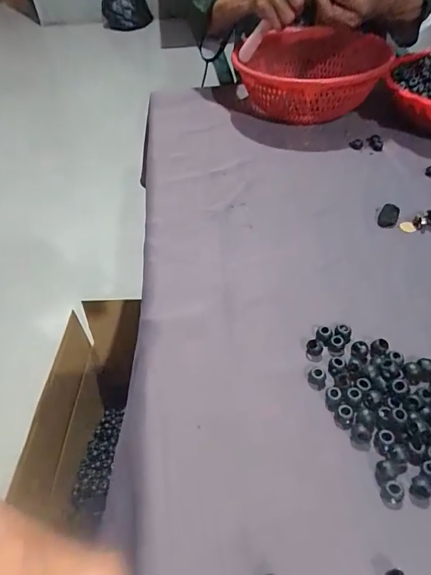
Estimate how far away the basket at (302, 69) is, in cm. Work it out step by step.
Edges: (231, 58), (394, 58)
True size ≈ 29.0 cm
Apparent size = 394 − 231 = 163 px
Focal length ≈ 410 px
Depth = focal length × true size ÷ apparent size = 410 × 29.0 ÷ 163 = 72.9 cm
